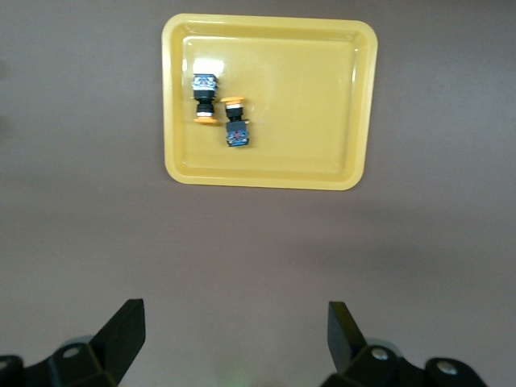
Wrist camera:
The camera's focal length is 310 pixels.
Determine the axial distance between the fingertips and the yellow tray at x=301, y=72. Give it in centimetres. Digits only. 38.1
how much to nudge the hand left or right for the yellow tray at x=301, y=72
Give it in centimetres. right by 8.4
